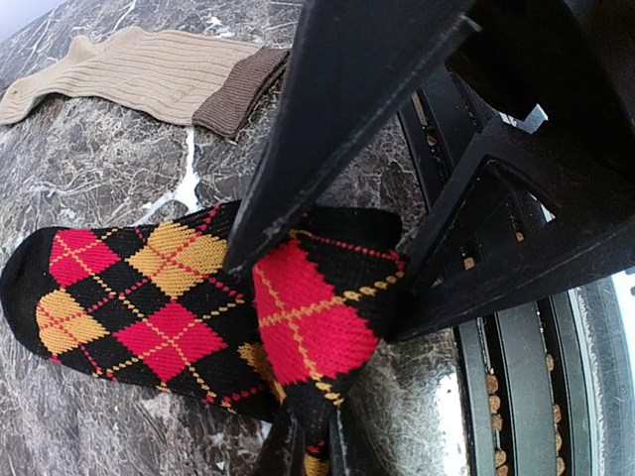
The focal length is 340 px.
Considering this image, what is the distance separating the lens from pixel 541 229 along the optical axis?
0.06m

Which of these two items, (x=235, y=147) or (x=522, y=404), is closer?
(x=522, y=404)

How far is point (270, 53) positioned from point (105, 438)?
0.23 m

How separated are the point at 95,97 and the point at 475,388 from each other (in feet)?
0.98

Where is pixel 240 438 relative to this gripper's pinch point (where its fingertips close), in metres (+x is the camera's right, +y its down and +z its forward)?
(-0.029, 0.025, 0.025)

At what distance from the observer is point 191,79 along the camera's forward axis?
0.19m

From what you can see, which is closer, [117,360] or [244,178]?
[117,360]

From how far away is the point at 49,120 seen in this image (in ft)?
0.69

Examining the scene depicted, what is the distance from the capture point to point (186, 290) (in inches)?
5.35

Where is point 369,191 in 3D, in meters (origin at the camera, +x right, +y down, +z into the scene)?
(0.028, -0.021, 0.151)

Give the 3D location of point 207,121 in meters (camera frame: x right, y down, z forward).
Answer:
(-0.054, -0.063, 0.170)

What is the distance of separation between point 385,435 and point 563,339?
0.09 meters

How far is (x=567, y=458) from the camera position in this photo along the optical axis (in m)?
0.10

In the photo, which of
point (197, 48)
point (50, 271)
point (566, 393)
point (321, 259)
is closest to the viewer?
point (321, 259)

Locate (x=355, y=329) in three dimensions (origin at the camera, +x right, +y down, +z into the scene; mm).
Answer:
(10, 20, 73)

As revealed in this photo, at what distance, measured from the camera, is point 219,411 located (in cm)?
12.2

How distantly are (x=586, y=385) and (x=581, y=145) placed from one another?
0.362 ft

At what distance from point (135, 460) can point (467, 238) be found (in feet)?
0.53

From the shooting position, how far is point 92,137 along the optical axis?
0.19 meters

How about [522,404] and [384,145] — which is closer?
[522,404]

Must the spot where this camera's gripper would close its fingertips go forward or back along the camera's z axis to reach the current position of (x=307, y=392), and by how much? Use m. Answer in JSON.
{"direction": "back", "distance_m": 0.018}

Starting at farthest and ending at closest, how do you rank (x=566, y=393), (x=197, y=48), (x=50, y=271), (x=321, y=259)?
(x=197, y=48), (x=50, y=271), (x=566, y=393), (x=321, y=259)

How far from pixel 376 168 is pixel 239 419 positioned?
0.412 feet

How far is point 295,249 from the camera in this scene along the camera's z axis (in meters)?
0.08

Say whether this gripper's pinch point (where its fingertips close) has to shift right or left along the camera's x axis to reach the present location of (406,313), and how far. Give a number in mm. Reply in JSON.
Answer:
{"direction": "right", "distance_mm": 25}

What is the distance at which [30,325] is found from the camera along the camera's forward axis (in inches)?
5.32

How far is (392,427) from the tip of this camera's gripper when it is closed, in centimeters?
4.0
